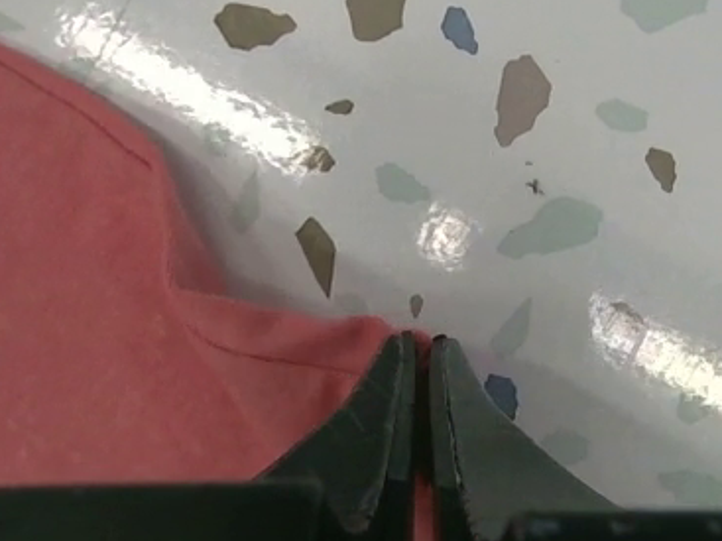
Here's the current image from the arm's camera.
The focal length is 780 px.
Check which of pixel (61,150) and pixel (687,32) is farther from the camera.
pixel (61,150)

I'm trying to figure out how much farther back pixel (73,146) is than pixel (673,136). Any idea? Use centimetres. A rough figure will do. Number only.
3

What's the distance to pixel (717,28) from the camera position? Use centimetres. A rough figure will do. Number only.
17

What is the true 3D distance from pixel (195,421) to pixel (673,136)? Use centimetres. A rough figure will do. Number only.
13

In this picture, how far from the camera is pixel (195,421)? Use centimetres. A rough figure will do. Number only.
18

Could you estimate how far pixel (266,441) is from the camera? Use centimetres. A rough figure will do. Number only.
18

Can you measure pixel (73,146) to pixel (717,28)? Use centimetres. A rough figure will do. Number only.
15

